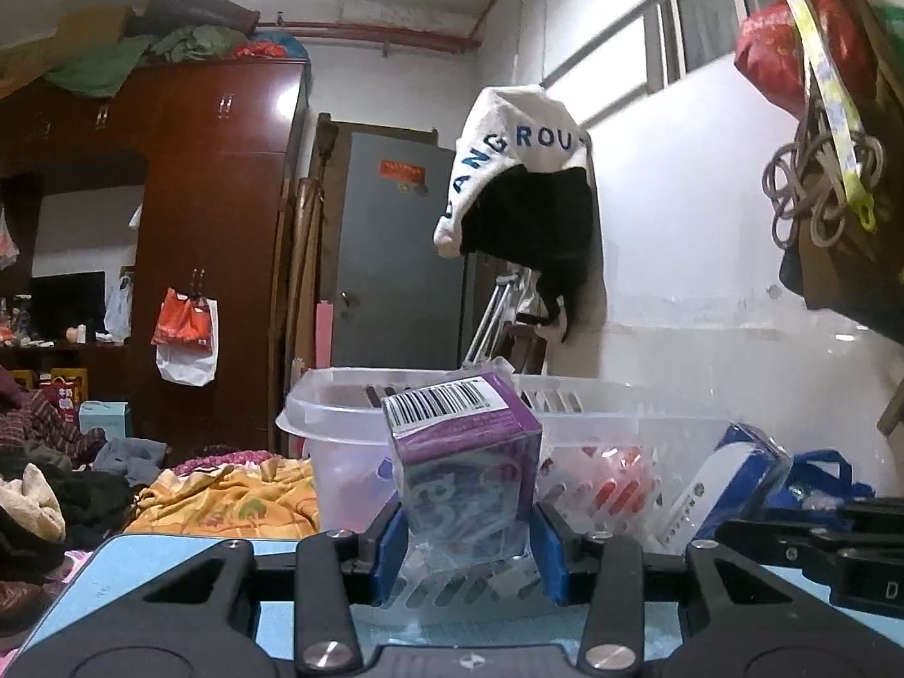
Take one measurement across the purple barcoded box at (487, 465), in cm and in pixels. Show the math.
Physical size: about 4.2 cm
Edge pixels: (397, 486), (539, 454)
Size in pixels = sqrt((539 - 397)^2 + (486 - 454)^2) = 146 px
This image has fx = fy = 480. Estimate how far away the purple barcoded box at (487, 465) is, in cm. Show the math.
Depth = focal length * physical size / size in pixels = 480 * 4.2 / 146 = 13.8 cm
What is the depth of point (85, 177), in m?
1.926
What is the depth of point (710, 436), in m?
0.263
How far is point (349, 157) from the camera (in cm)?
249.7
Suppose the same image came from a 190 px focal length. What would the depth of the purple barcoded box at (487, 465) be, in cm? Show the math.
Depth = focal length * physical size / size in pixels = 190 * 4.2 / 146 = 5.5 cm
